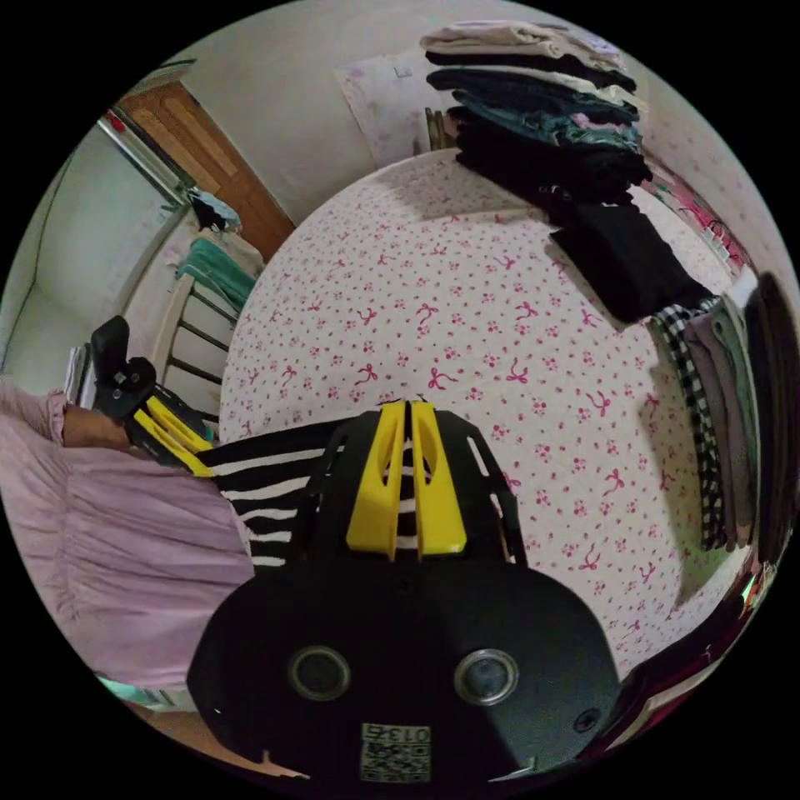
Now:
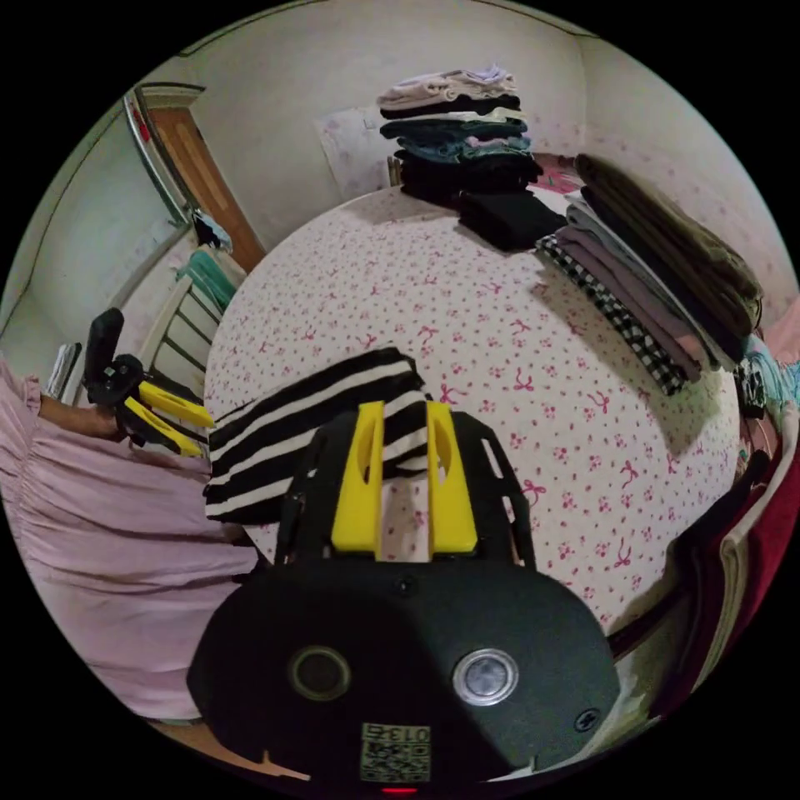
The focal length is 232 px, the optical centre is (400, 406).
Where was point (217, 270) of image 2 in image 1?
[224, 258]
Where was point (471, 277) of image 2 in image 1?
[575, 375]
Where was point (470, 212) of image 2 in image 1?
[576, 236]
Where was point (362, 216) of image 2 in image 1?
[406, 198]
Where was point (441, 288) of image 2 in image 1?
[534, 394]
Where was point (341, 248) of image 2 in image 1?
[378, 261]
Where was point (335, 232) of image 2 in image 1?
[368, 225]
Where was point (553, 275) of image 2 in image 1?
[666, 376]
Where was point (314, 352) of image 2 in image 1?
hidden
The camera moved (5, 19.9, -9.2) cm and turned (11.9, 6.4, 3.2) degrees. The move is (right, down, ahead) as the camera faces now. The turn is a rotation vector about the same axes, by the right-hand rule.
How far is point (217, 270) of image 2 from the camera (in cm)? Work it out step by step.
In image 1: (224, 258)
Lens distortion: too large to triangulate
Depth by eye ≈ 67.1 cm
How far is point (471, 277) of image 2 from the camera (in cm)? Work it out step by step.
In image 1: (575, 375)
Lens distortion: too large to triangulate
Depth by eye ≈ 31.7 cm
